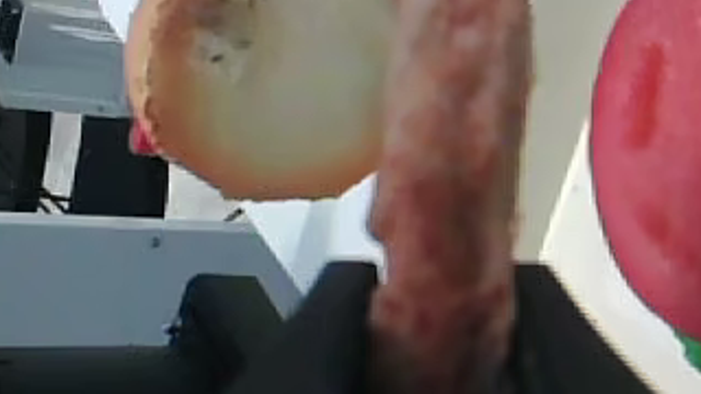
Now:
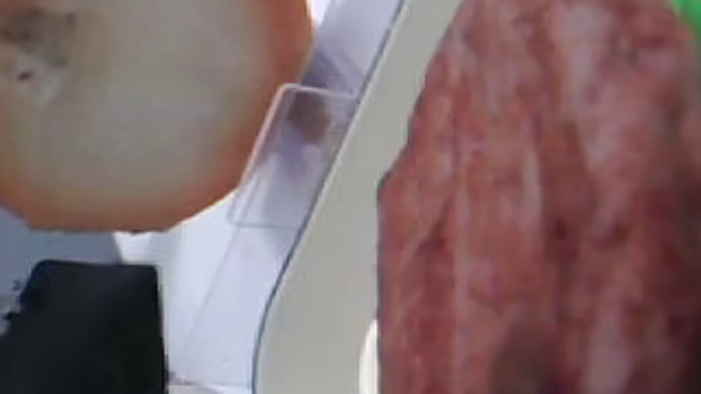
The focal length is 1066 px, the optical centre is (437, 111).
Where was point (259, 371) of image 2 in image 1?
hidden
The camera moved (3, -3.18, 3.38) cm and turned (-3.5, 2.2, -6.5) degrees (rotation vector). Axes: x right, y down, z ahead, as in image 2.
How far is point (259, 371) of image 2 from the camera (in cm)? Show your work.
In image 1: hidden, so can't triangulate
Depth by eye ≈ 25.5 cm
